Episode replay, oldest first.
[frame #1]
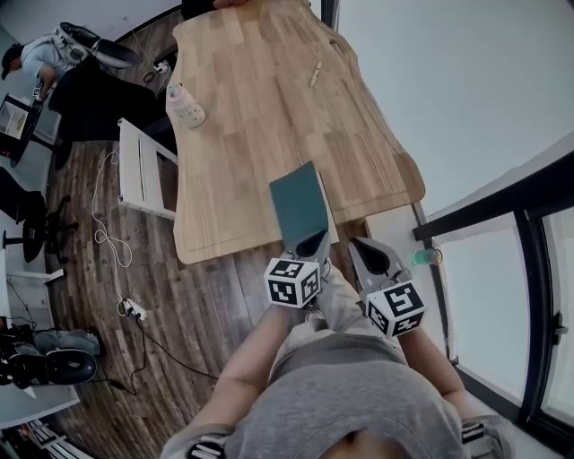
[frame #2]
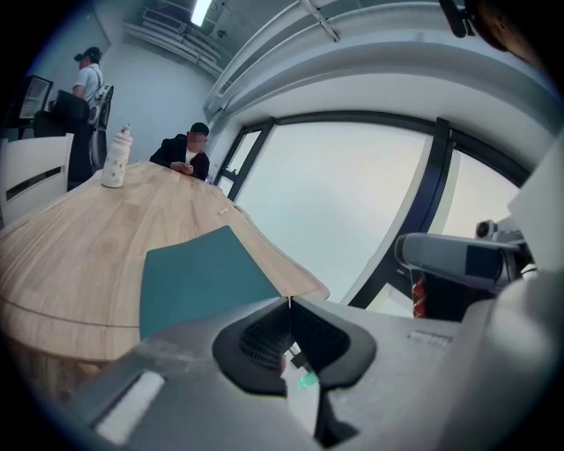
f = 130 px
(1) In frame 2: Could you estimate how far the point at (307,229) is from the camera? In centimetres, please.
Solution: 86.9 centimeters
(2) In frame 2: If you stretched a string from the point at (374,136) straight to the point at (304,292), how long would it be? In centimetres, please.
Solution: 97.6 centimeters
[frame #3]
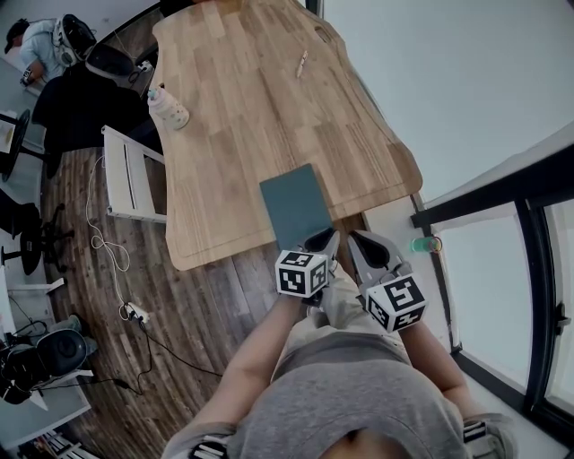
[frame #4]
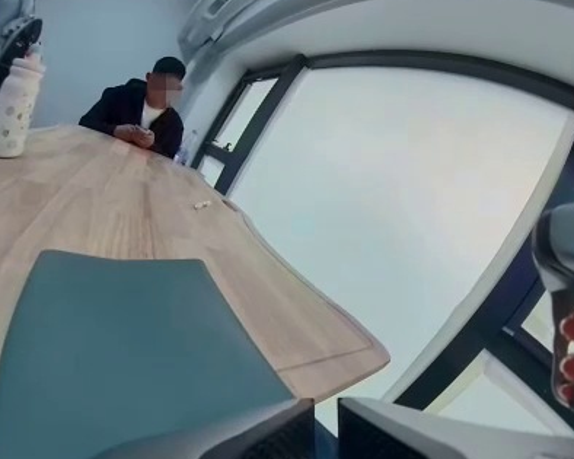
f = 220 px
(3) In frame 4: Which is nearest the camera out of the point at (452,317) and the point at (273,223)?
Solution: the point at (452,317)
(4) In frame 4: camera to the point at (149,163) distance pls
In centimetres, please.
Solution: 76.8 centimeters
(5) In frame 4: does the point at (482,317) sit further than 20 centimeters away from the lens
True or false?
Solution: true
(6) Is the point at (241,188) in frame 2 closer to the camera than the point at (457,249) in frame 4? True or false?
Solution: false
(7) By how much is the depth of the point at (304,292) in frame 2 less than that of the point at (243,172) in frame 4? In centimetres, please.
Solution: 125.5 centimeters
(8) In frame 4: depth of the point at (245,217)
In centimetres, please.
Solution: 72.9 centimeters
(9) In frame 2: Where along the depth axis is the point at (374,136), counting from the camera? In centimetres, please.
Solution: 65.7 centimeters
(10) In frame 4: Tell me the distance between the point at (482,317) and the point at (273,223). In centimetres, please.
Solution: 100.2 centimeters
